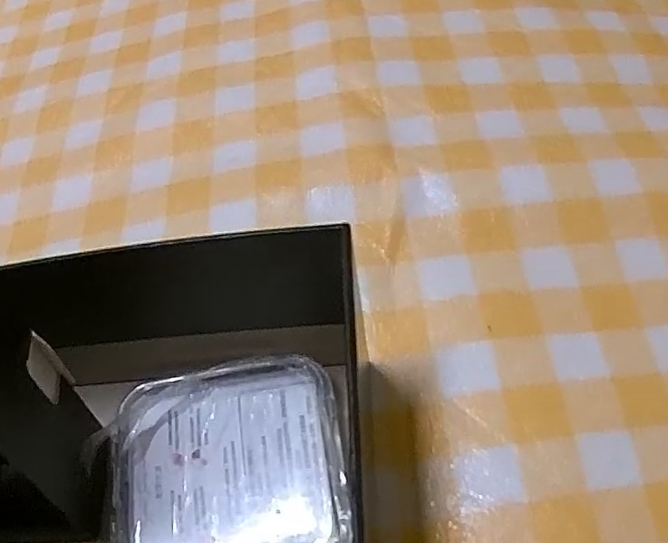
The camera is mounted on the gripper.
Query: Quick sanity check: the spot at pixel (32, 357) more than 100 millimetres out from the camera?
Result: Yes
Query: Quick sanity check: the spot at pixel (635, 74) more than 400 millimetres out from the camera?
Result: No
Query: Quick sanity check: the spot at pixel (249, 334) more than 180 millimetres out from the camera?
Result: Yes
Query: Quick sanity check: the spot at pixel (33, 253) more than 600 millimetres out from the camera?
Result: No
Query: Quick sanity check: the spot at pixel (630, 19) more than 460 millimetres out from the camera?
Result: No
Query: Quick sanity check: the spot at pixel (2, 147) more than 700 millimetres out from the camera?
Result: No
